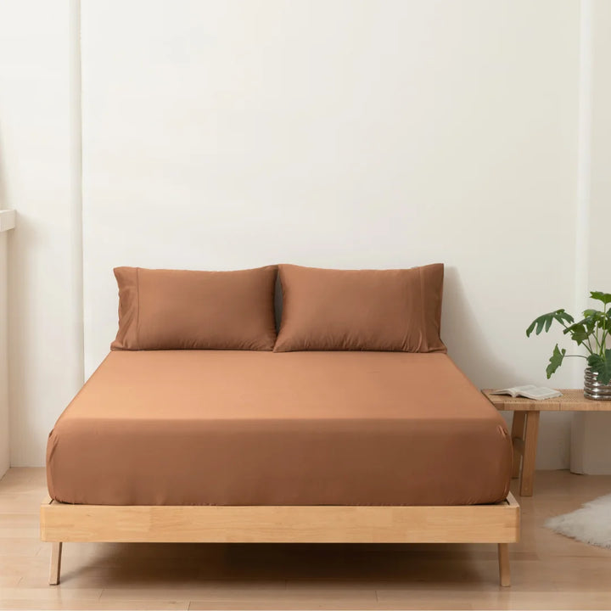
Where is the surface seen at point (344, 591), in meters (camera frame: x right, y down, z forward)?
(0.13, 0.93, 2.95)

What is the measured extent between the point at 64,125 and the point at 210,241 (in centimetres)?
82

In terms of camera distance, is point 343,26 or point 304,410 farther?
point 343,26

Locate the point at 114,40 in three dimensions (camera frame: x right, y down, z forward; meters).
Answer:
(-0.84, -1.17, 4.04)

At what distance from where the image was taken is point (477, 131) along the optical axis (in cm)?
409

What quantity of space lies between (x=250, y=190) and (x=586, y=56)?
5.22 feet

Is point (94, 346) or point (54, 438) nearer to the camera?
point (54, 438)

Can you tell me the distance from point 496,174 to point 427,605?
204cm

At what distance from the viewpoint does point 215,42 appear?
4.04 meters

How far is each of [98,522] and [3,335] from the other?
59.0 inches

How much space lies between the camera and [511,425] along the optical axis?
4.28 m

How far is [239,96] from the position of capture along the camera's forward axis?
4074 mm

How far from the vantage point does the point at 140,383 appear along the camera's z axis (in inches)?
130

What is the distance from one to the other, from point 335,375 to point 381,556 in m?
0.68

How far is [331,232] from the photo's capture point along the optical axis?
4156mm

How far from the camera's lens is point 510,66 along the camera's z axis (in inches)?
159

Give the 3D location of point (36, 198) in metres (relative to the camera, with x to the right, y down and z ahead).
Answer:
(-1.21, -0.48, 4.09)

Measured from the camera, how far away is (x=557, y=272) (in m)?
4.16

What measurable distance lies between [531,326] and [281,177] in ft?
4.22

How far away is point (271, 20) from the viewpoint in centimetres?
402

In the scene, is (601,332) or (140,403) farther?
(601,332)
